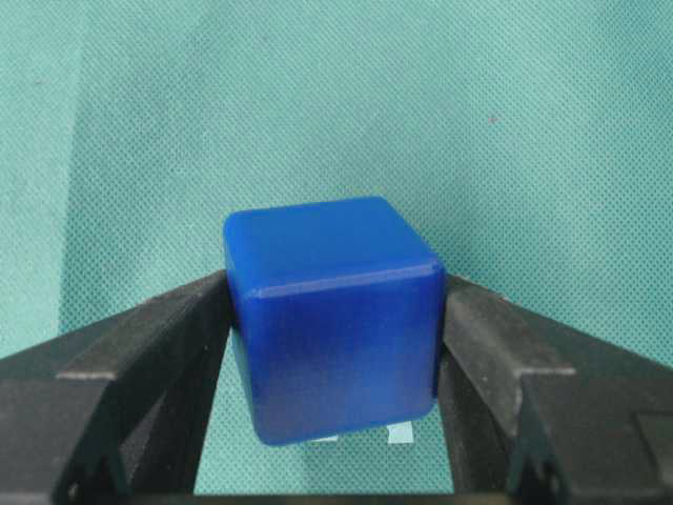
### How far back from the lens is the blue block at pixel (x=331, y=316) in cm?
12

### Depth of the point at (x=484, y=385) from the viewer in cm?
11

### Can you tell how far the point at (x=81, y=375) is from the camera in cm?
9

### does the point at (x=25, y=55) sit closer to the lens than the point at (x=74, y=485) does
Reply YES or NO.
NO

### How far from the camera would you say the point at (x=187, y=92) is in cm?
21

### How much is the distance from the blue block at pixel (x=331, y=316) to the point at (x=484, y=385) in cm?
3

